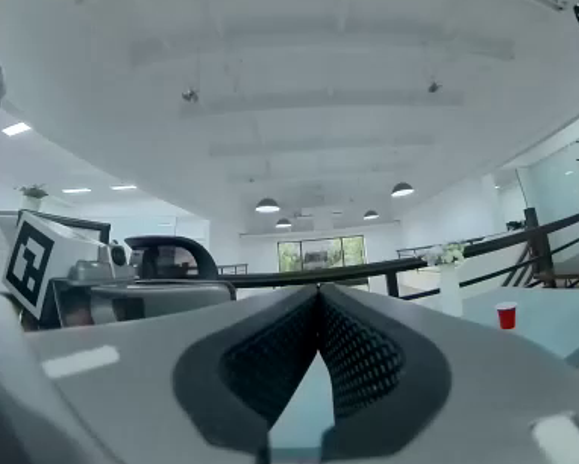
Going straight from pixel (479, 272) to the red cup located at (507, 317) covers 9.1 ft.
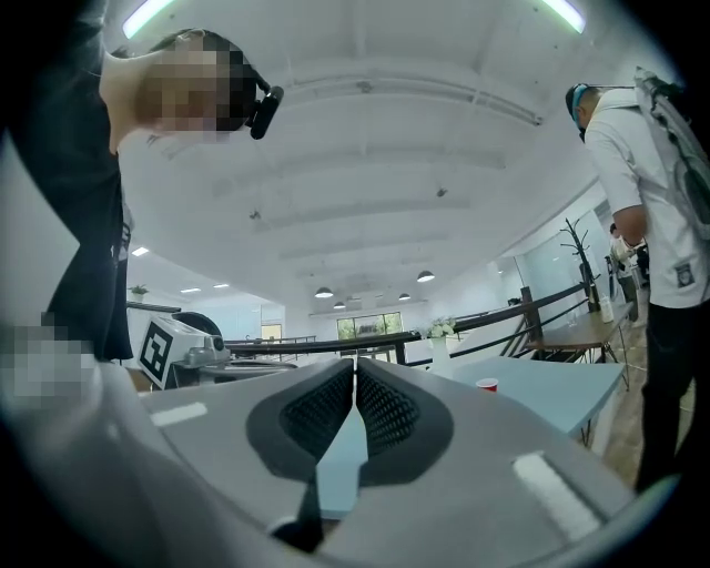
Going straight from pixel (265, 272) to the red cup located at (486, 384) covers 17.5 ft.
